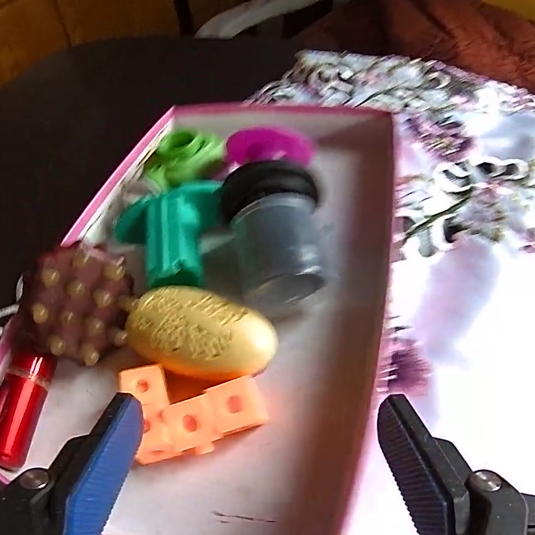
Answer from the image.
Query: What does the orange block located at (237, 407) measure across?
Result: roughly 0.021 m
